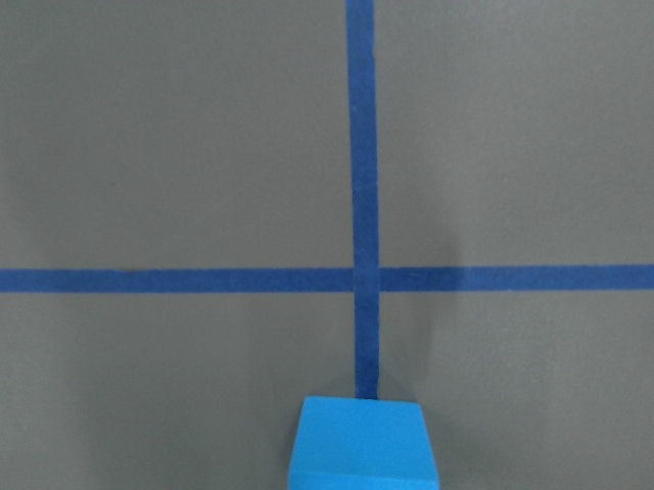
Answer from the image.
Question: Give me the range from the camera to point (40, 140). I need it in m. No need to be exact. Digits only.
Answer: 0.18

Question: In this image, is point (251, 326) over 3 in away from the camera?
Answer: yes

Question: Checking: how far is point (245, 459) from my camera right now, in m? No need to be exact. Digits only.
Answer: 0.20

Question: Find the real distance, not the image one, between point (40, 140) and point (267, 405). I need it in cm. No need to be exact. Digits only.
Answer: 14

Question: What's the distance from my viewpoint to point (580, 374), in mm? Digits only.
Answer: 189

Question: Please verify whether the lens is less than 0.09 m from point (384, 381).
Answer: no

